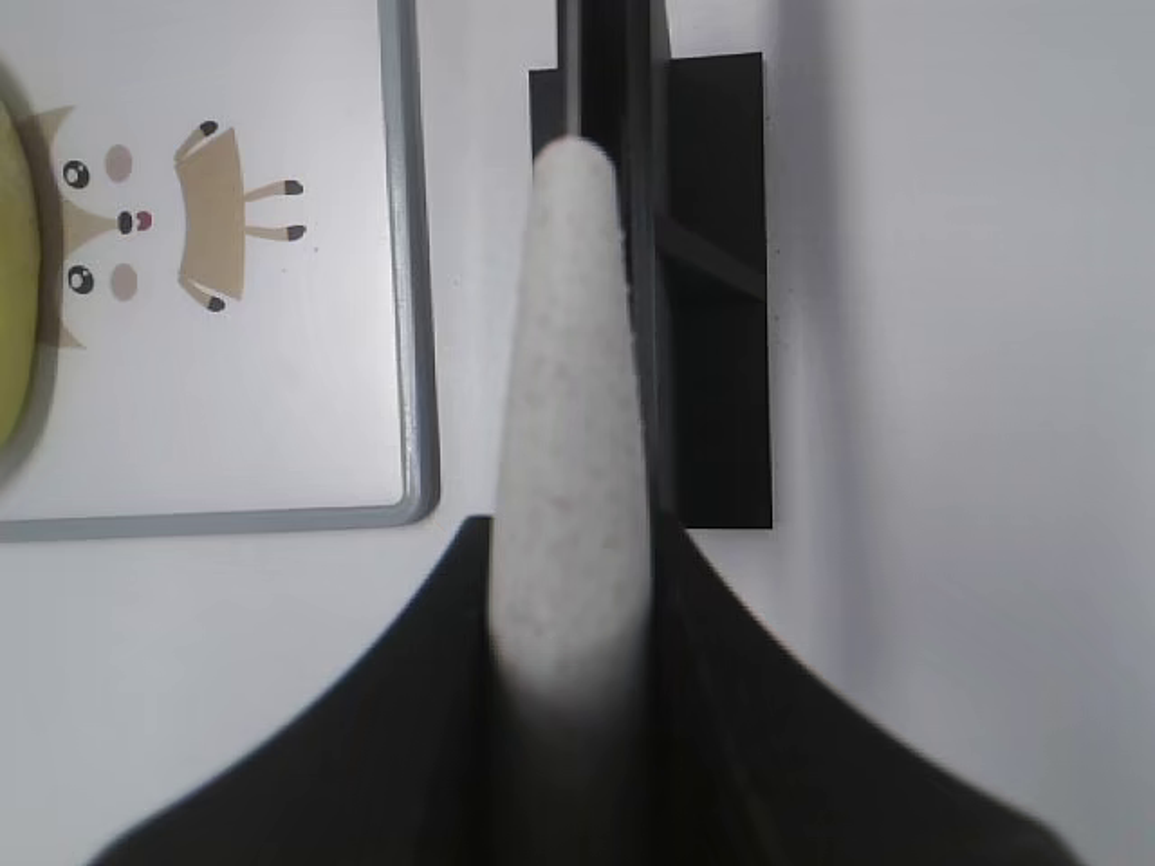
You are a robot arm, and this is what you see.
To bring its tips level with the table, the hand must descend 181 mm.
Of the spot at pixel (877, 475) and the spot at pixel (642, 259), the spot at pixel (642, 259) is higher.
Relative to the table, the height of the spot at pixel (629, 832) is 213 mm.
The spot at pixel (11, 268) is 24 mm above the table.
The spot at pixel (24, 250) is 20 mm above the table.
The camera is 300 mm above the table.
